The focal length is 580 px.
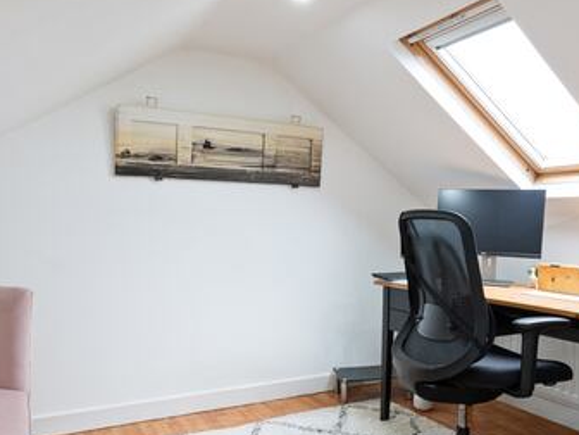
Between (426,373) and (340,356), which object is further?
(340,356)

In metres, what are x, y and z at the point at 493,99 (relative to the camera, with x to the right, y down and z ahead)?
(1.09, -0.62, 3.10)

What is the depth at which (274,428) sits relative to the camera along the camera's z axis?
3.03 m

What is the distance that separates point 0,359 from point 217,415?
4.38 feet

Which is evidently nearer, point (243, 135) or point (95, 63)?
point (95, 63)

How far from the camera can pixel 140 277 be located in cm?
324

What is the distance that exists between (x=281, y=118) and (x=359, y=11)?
1.01 m

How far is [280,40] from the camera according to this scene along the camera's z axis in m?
3.25

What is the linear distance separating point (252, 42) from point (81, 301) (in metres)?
1.69

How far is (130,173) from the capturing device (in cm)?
319

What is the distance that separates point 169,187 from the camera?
332 cm

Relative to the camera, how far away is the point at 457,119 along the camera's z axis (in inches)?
121

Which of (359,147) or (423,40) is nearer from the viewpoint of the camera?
(423,40)

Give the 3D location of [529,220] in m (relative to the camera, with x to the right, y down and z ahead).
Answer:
(1.27, 0.02, 3.05)

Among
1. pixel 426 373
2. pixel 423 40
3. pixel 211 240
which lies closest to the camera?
pixel 426 373

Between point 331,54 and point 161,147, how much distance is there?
1071mm

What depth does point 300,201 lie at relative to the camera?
3698 millimetres

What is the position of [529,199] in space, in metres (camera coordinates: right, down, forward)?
(1.27, -0.09, 3.05)

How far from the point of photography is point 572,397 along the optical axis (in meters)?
3.09

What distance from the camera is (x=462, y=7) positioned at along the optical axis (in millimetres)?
2465

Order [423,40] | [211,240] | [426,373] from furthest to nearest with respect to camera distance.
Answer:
[211,240] > [423,40] > [426,373]

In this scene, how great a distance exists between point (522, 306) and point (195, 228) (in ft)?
6.07

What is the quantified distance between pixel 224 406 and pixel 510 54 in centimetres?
248
